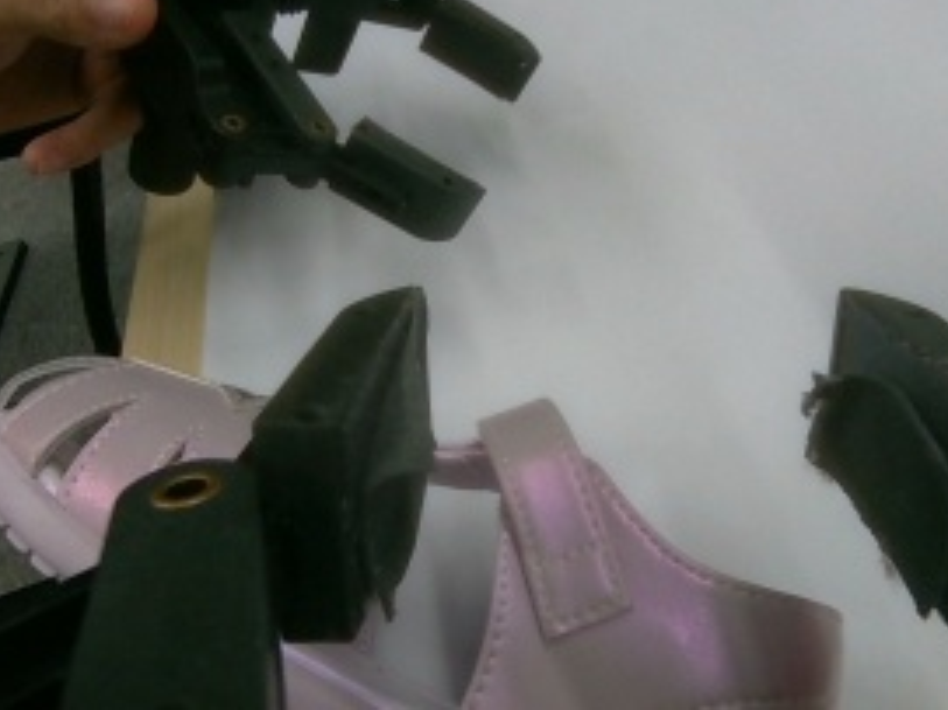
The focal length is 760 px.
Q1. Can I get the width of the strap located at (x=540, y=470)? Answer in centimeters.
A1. 1.3 centimetres.

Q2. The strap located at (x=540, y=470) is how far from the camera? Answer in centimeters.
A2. 12.3 centimetres.

